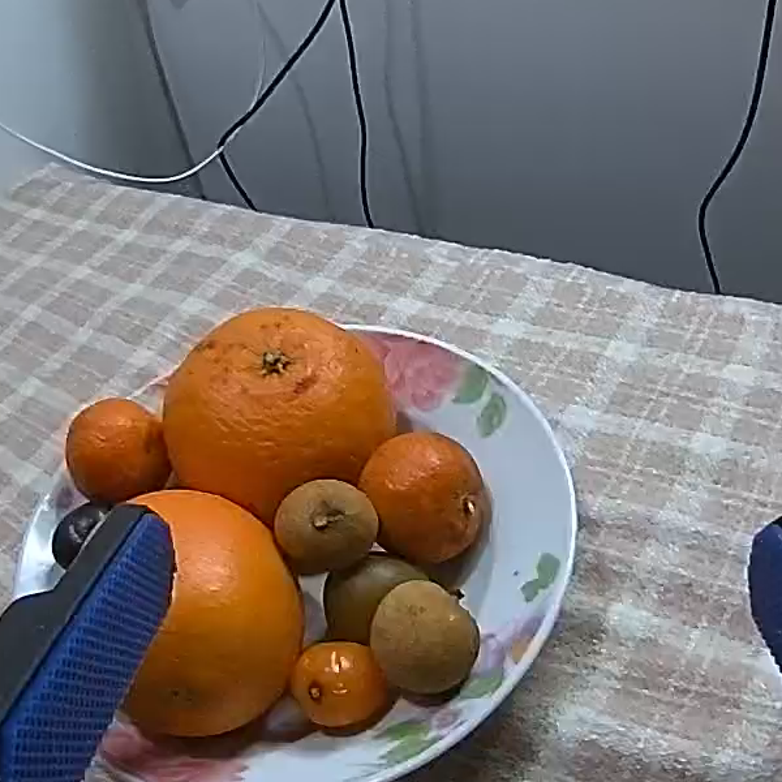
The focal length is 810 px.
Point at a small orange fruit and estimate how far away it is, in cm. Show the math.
Pixel: (424, 488)
Edge pixels: (401, 435), (450, 558)
Size in pixels = sqrt((450 - 401)**2 + (558 - 435)**2) = 132 px
Actual size ~ 3.9 cm
Distance from the camera = focal length * actual size / size in pixels = 810 * 3.9 / 132 = 23.9 cm
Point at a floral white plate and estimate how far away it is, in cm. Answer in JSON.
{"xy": [279, 764], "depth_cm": 17.7}
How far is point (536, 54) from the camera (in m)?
0.47
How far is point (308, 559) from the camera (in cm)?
20.4
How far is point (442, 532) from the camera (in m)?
0.22
